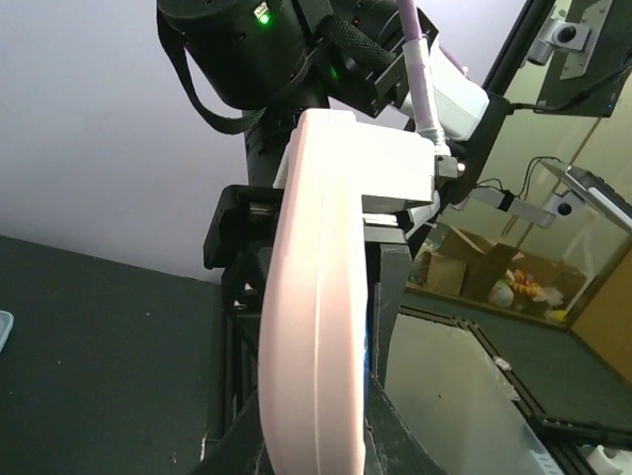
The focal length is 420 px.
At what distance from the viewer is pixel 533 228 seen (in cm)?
307.3

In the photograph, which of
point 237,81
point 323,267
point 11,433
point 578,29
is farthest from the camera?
point 578,29

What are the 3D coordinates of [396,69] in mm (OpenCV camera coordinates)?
(48, -99, 248)

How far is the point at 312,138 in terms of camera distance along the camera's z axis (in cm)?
8.6

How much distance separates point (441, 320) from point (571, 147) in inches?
91.75

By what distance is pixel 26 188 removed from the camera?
0.631 metres

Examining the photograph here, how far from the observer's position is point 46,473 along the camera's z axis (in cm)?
36.0

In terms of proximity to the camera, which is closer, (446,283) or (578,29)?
(578,29)

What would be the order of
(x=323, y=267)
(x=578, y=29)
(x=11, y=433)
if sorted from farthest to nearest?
1. (x=578, y=29)
2. (x=11, y=433)
3. (x=323, y=267)

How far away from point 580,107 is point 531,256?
2877mm

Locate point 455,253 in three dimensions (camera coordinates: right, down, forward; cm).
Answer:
(101.6, 11.8, 303.8)

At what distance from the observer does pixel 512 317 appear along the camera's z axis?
10.625 ft

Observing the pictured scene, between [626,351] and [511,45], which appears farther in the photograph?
[626,351]

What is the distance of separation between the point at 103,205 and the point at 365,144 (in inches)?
24.91

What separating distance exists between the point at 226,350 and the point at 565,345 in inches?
129.66

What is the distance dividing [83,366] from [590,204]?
775mm

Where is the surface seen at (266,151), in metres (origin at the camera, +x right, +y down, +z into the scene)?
(-0.027, -0.048, 0.232)

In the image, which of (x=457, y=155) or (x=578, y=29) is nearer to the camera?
(x=457, y=155)

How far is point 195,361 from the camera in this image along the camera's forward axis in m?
0.545

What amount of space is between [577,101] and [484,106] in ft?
0.854

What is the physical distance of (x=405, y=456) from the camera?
0.060 meters

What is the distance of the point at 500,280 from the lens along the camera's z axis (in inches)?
126.06

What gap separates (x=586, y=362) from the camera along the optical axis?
2970 millimetres
